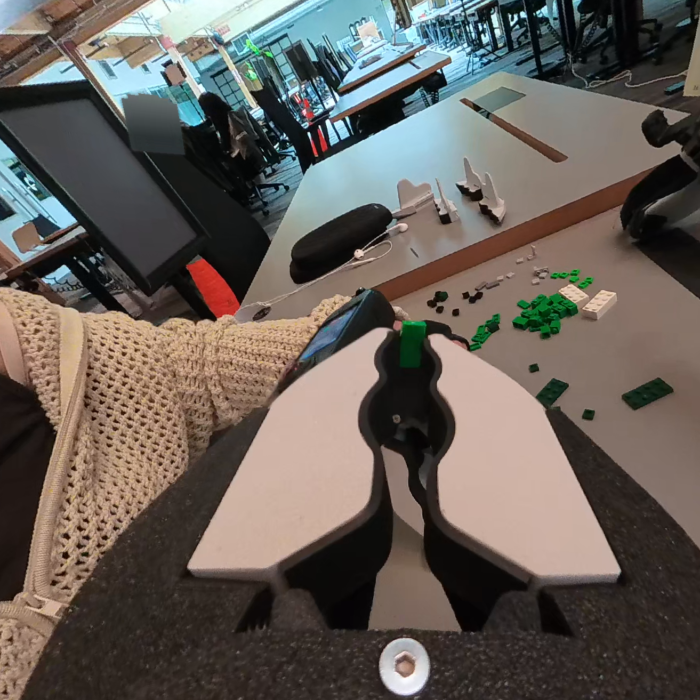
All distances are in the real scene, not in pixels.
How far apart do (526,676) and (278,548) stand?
38 mm

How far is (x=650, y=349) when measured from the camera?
0.330 metres

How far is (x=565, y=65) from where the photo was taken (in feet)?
12.737

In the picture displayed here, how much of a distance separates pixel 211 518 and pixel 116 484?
1.228ft

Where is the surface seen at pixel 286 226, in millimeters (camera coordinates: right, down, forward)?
(-147, -306, 1120)

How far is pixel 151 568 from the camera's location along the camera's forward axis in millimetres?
67

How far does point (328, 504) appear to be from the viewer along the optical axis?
7.3cm

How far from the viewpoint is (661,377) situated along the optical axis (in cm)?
30.6

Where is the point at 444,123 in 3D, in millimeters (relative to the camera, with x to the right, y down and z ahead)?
(276, -635, 1211)

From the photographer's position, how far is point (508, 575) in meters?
0.059

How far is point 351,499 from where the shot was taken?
0.240ft

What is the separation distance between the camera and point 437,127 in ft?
3.991

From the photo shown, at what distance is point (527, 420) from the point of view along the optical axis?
87mm

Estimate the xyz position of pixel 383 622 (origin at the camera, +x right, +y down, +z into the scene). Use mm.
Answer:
(24, 181, 277)
